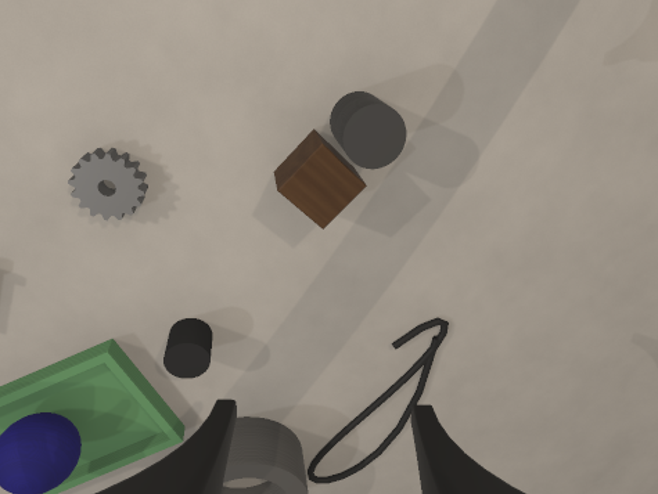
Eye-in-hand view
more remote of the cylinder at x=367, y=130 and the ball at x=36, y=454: The ball.
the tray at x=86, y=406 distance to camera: 14.4 inches.
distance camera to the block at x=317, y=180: 10.9 inches.
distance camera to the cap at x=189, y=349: 12.8 inches.
